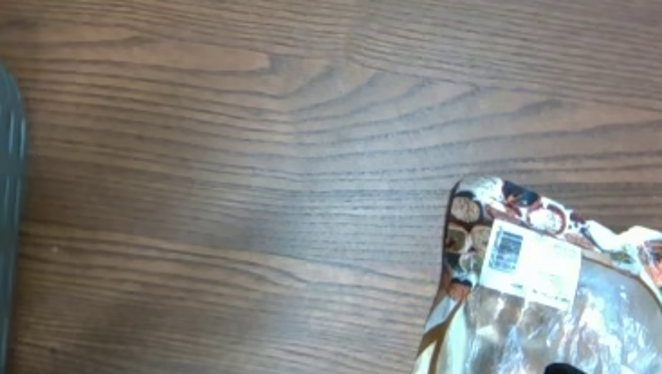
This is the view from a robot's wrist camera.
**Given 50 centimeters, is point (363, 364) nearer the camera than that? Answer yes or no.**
yes

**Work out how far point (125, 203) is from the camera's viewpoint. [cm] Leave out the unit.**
34.0

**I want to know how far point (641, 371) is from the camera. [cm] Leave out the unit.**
35.4

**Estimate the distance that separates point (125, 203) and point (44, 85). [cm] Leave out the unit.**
8.7

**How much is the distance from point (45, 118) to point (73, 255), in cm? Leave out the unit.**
8.5

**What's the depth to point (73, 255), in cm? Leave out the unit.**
33.3

